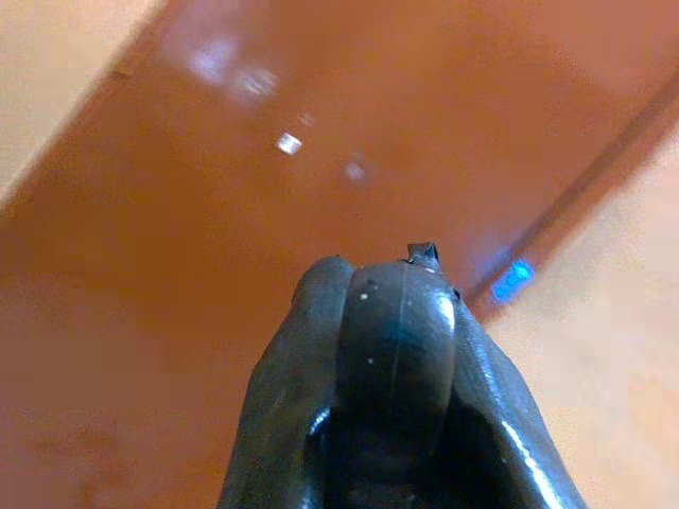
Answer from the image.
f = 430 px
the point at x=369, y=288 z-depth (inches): 2.5
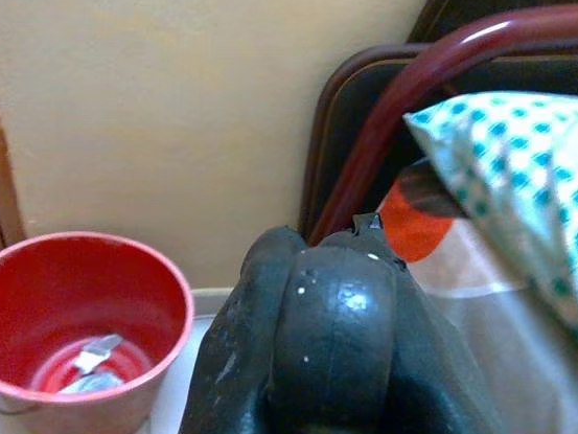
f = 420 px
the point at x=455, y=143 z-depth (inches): 18.5
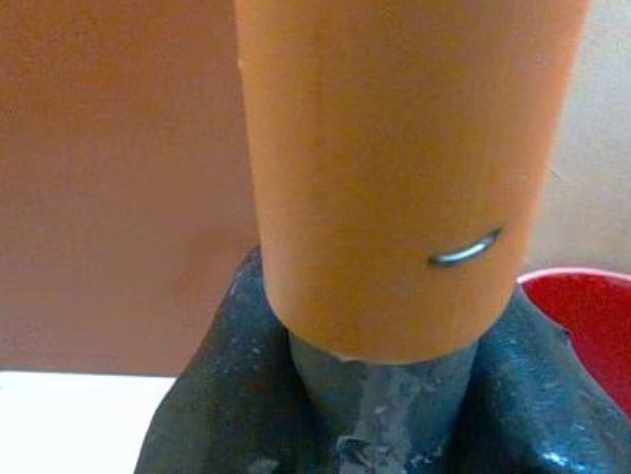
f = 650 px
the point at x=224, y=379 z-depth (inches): 2.5
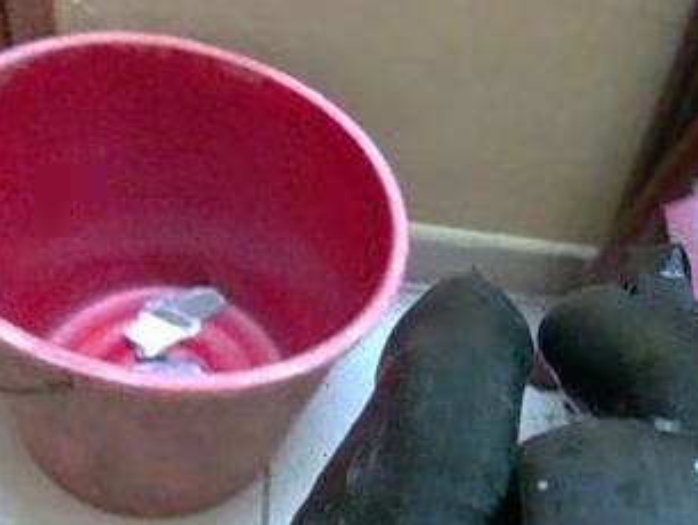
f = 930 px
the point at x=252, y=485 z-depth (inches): 29.7
